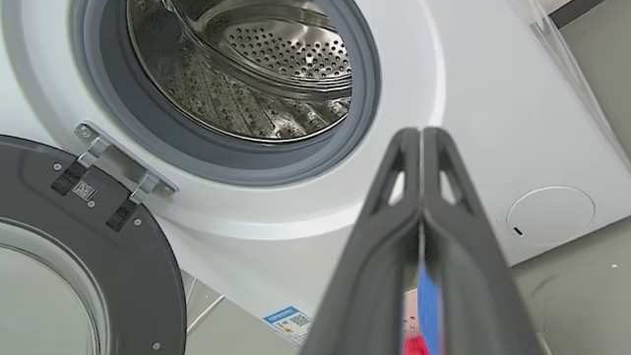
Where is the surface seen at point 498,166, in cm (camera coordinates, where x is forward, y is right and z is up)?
(55.2, 21.4, 1.1)

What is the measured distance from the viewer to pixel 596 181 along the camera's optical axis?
1.779ft

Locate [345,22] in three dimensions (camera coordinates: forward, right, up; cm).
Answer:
(48.6, 2.8, 15.8)

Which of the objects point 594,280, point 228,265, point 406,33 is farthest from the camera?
point 228,265

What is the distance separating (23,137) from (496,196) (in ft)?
1.90

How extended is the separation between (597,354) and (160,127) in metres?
0.60

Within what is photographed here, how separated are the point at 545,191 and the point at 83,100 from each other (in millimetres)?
567

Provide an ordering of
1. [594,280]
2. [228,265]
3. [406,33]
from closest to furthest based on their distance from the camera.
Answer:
[406,33] < [594,280] < [228,265]

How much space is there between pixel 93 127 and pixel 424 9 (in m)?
0.44

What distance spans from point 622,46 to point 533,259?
17.98 inches

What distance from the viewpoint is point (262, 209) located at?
701 mm

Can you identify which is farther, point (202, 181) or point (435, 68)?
point (202, 181)

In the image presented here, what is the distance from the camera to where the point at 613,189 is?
546mm

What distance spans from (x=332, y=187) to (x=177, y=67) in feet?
1.30

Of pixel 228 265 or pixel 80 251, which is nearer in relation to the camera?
pixel 80 251

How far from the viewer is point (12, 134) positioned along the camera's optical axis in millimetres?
661

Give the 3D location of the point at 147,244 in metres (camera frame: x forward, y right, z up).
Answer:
(0.670, -0.204, -0.080)

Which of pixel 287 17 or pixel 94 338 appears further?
pixel 287 17

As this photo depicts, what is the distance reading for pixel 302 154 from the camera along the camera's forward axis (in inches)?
25.36

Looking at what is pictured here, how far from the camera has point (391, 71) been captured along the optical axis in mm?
516

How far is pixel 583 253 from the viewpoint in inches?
24.72

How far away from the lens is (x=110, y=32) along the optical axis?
23.14 inches

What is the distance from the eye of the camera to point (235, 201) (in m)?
0.70
